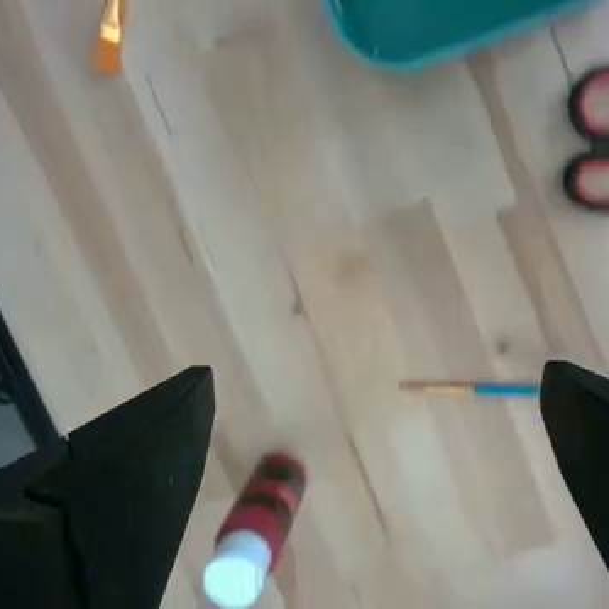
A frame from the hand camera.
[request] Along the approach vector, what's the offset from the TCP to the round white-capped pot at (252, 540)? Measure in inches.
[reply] 4.1 inches
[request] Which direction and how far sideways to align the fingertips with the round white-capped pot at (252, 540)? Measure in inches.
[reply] left by 2.0 inches
